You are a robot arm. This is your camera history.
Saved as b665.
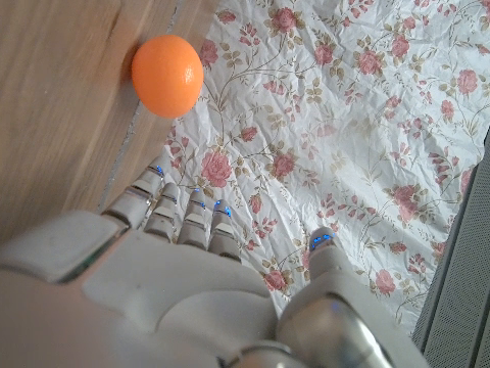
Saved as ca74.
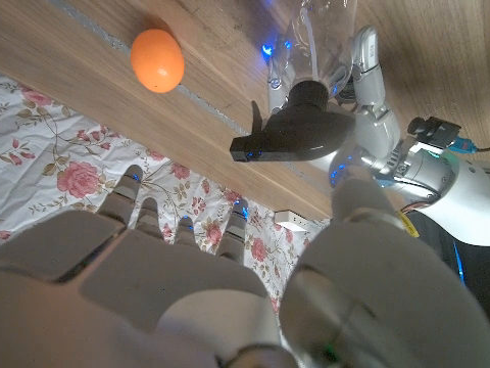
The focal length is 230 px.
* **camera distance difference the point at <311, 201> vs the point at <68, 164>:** 14.3 inches
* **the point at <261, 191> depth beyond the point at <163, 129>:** 10.5 inches
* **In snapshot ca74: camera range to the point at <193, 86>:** 16.0 inches
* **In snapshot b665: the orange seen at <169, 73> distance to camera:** 8.4 inches
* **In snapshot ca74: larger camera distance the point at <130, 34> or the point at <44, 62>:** The point at <44, 62>
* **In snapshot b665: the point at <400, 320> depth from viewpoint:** 26.8 inches
